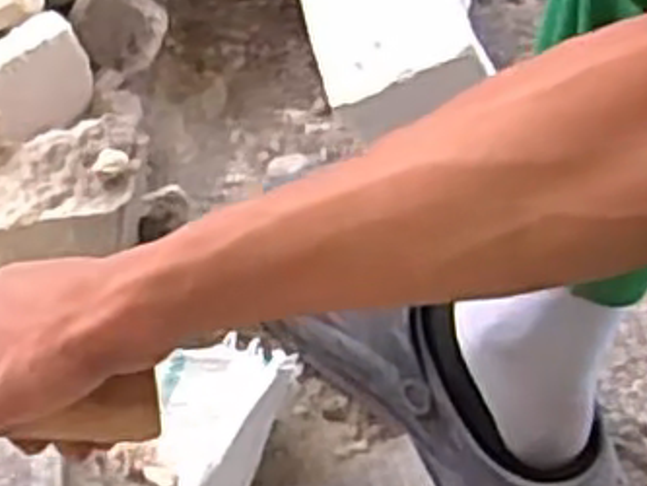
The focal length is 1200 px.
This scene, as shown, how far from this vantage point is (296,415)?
746 millimetres

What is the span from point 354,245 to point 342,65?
354 mm

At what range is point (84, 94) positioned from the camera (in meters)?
0.830

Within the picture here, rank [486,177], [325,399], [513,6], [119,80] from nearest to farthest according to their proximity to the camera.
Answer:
[486,177] < [325,399] < [119,80] < [513,6]

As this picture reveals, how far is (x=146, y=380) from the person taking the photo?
507 millimetres

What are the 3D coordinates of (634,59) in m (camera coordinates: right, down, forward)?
(0.103, -0.061, 0.409)

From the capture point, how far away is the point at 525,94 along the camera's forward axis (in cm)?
42.3

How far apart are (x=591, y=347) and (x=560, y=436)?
0.172 feet

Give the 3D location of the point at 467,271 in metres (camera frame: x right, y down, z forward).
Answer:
(0.052, 0.010, 0.446)

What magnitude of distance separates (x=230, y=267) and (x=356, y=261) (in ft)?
0.158

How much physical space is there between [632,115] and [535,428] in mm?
292

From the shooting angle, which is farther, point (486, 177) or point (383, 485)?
point (383, 485)

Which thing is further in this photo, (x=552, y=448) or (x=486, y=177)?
(x=552, y=448)

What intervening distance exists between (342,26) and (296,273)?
0.367 metres

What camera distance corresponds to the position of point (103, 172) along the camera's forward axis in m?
0.694

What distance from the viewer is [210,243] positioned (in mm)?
459

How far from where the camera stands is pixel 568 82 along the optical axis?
1.366 feet

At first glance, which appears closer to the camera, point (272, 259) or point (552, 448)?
point (272, 259)

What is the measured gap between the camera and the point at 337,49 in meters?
0.791

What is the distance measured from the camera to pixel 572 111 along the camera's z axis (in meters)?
0.415

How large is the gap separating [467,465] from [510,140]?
0.298 m

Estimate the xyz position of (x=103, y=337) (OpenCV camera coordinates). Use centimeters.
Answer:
(-8.7, 3.7, 47.3)

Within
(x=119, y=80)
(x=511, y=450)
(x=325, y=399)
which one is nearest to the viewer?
(x=511, y=450)
